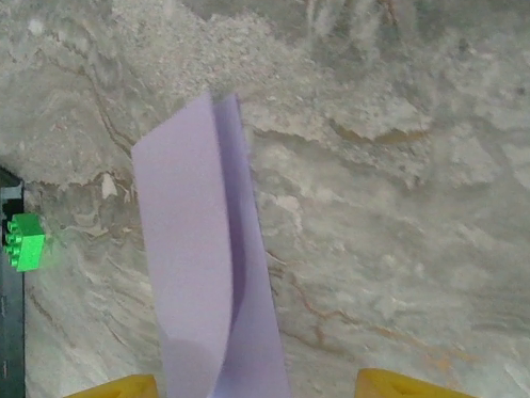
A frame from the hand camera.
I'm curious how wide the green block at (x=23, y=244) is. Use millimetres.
About 37 millimetres.

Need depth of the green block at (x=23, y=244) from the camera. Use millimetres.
About 388 millimetres.

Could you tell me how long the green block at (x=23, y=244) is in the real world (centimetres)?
About 5.6 centimetres.

